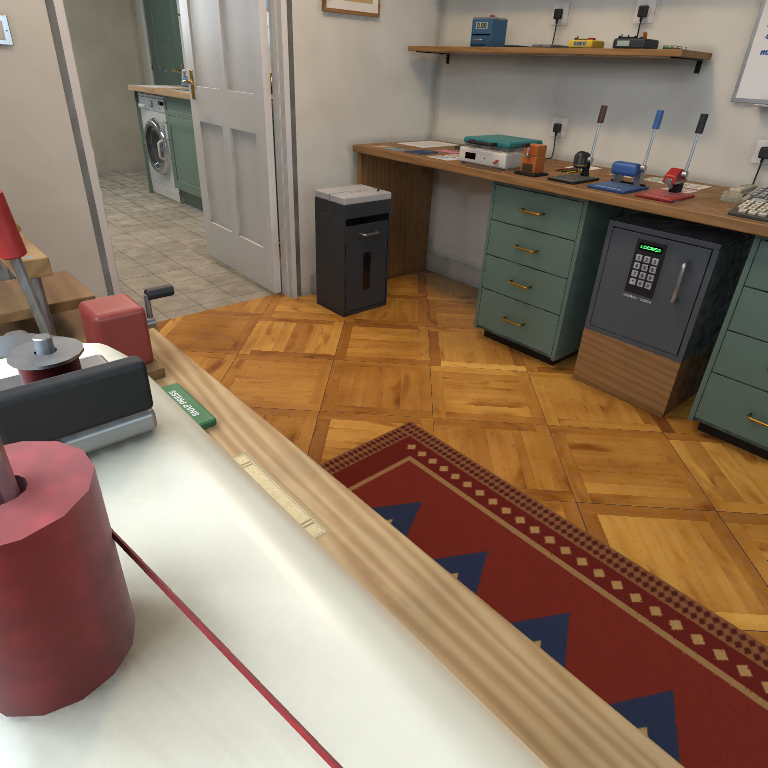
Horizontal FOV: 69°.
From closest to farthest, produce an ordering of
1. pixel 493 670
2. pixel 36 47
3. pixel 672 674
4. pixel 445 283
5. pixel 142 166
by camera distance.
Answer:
pixel 493 670, pixel 672 674, pixel 36 47, pixel 445 283, pixel 142 166

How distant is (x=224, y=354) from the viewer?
248.0cm

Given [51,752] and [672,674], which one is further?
[672,674]

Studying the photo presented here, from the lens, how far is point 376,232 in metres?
2.771

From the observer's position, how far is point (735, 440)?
201.6 cm

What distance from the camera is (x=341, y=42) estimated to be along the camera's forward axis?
2.683 metres

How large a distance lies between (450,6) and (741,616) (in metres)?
3.052

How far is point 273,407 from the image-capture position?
6.947 feet

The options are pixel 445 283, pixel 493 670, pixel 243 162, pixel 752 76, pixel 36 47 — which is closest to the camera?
pixel 493 670

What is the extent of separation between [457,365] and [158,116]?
12.667ft

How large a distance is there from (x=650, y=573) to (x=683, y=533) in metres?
0.228

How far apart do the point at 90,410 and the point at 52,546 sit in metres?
0.080

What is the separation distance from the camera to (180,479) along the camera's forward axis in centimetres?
15.6

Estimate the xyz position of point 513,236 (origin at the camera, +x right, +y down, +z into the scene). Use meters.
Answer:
(0.558, -0.636, 2.405)

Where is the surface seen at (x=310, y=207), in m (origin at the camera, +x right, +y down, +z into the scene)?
(-0.387, -0.929, 2.935)

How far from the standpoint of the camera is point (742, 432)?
1.942 m

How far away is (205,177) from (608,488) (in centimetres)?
290.4

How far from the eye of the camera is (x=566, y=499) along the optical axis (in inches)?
68.08

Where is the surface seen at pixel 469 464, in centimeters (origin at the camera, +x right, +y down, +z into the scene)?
(28.4, 26.8, 185.5)

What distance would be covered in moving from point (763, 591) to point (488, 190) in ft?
7.730

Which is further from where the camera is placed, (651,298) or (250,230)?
(250,230)

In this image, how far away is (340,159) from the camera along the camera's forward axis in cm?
294.1

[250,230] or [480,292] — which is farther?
[250,230]
